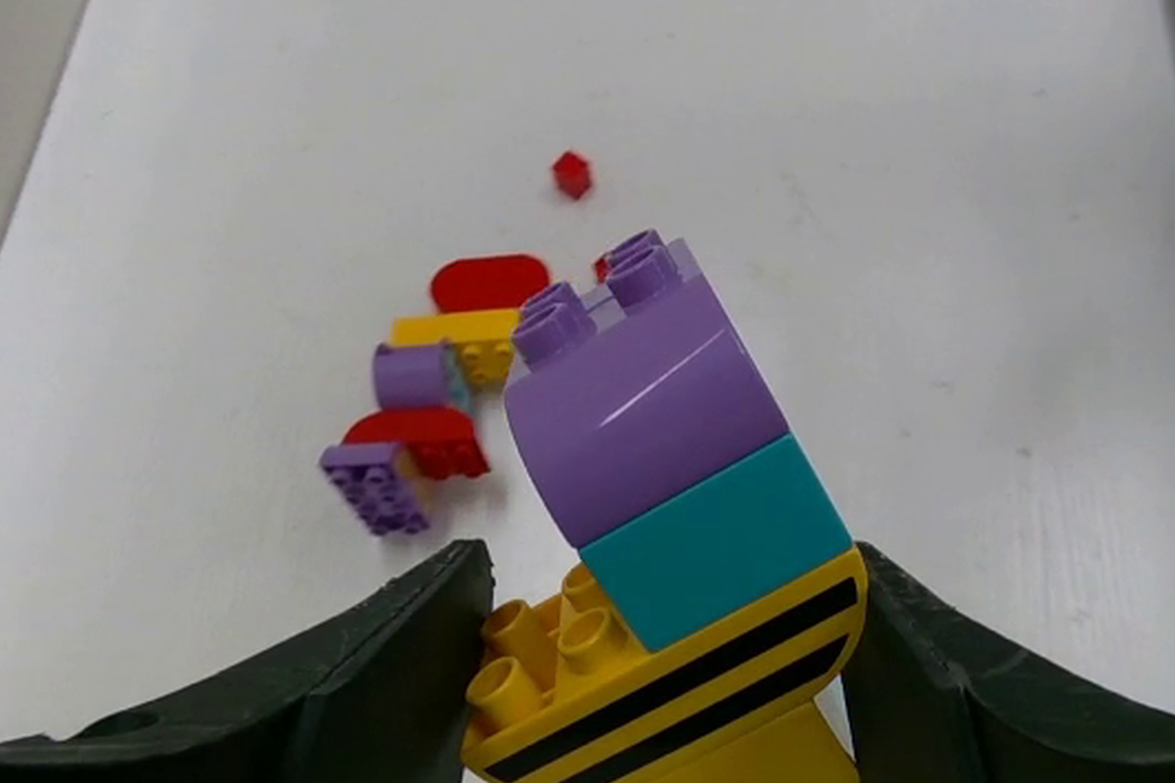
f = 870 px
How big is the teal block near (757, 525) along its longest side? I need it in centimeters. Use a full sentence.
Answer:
The estimated length of the teal block near (757, 525) is 3.1 cm.
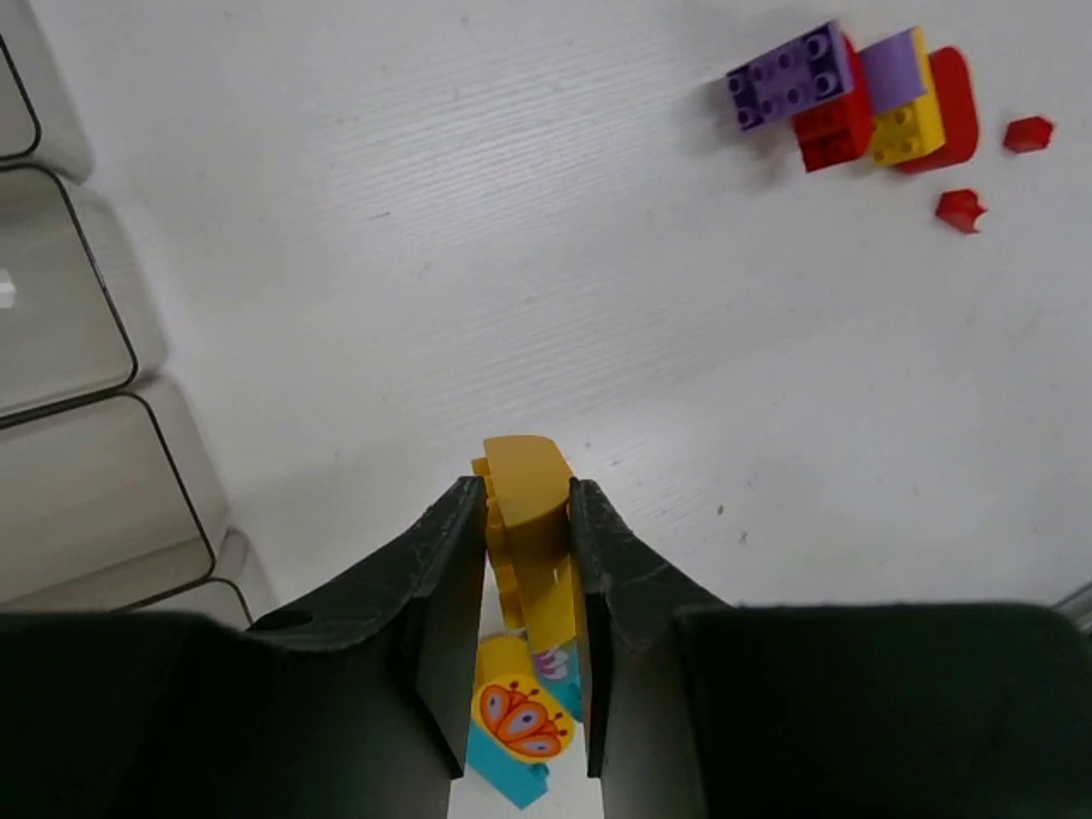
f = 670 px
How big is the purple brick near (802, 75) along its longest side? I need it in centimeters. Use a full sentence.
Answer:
The estimated length of the purple brick near (802, 75) is 6.1 cm.
